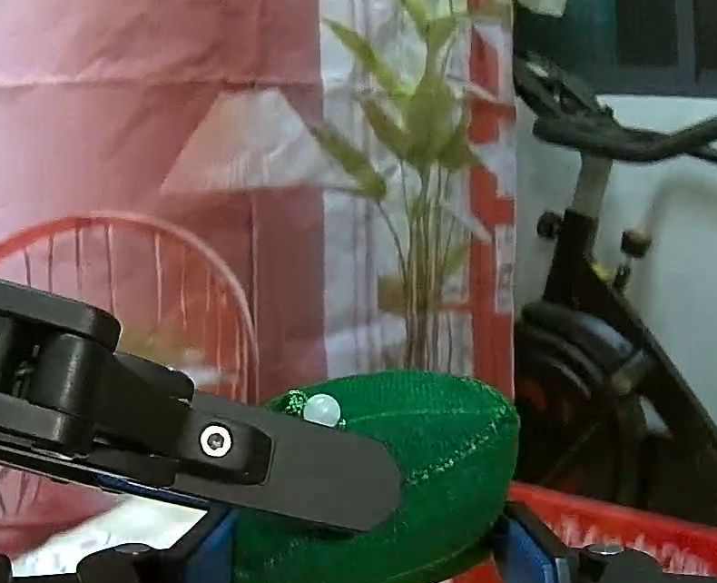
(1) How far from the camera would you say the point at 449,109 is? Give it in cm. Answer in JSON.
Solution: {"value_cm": 99.6}
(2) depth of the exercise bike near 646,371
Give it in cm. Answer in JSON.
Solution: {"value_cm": 108.6}
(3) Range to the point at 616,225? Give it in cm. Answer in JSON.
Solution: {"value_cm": 120.5}
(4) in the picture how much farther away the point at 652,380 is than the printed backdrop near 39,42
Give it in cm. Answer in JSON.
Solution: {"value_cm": 47.7}
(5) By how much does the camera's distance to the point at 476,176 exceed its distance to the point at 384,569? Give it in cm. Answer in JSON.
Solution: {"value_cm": 94.5}
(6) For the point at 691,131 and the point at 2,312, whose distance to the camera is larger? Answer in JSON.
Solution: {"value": "point at 691,131"}
